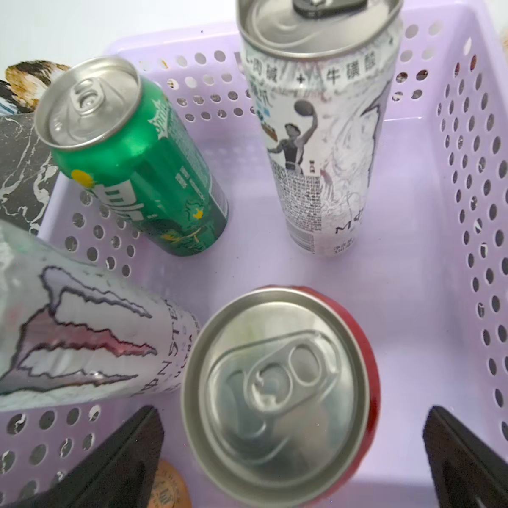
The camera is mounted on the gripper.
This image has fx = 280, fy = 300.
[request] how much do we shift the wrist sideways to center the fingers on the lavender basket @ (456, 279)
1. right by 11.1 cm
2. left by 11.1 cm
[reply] 1. right by 11.1 cm
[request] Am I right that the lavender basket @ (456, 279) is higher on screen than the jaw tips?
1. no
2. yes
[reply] 2. yes
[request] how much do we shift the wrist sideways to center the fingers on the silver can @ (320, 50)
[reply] right by 0.8 cm
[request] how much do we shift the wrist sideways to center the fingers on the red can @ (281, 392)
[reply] left by 0.4 cm
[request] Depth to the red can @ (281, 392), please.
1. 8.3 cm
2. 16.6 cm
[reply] 1. 8.3 cm
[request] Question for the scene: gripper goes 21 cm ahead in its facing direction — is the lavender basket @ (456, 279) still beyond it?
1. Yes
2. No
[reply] 2. No
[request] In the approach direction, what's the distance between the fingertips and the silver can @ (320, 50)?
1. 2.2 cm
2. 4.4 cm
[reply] 2. 4.4 cm
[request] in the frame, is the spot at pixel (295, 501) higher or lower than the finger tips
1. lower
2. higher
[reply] 1. lower
